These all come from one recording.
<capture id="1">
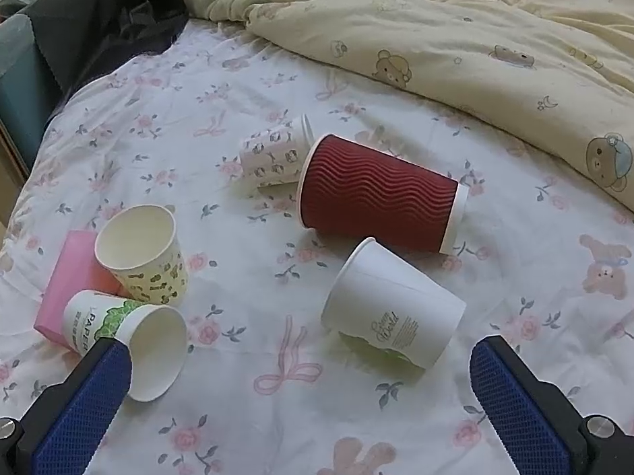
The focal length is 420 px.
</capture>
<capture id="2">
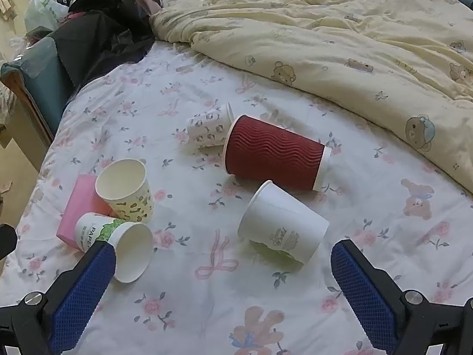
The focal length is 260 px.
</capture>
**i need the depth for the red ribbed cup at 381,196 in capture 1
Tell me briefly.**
About 31.6 cm from the camera.

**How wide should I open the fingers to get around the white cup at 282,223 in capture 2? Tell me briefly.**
Around 5.7 cm across.

